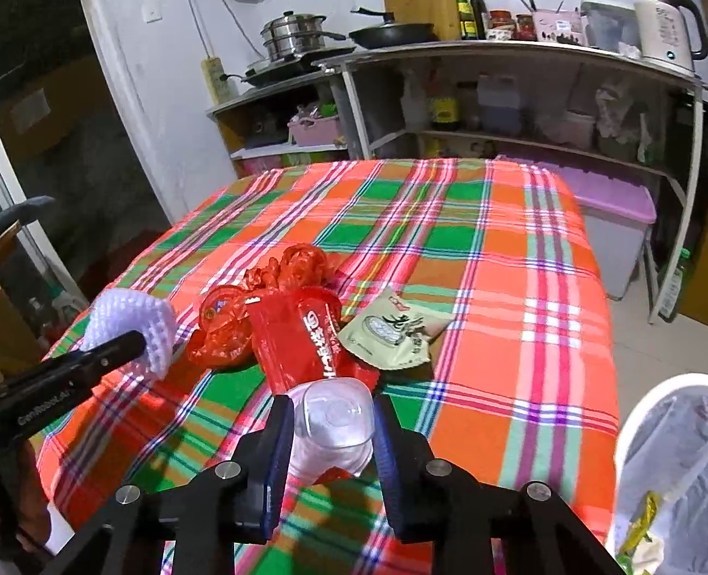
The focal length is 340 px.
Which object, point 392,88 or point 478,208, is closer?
point 478,208

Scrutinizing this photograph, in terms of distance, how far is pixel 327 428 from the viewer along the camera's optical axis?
0.120 meters

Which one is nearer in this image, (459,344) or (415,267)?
(459,344)

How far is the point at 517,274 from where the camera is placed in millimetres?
246

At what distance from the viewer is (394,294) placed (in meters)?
0.249

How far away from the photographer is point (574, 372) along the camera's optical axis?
16.7 centimetres

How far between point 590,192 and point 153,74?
161.8 cm

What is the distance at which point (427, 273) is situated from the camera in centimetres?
27.0

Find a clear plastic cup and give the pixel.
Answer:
[331, 424]

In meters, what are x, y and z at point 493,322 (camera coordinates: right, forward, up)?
(0.095, 0.213, -0.022)

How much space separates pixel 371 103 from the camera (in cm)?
103.1

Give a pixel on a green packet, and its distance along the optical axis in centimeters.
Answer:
[389, 337], 20.9 centimeters

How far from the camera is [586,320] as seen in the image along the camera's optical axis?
0.195 metres

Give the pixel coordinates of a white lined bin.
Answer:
(696, 501)

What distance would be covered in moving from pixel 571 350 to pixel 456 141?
117.4 centimetres

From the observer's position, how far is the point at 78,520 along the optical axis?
0.430 feet

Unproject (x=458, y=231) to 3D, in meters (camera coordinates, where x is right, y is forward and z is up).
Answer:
(0.101, 0.313, 0.056)

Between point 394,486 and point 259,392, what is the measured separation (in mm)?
154

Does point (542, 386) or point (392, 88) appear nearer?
point (542, 386)

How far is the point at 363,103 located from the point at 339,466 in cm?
111.0
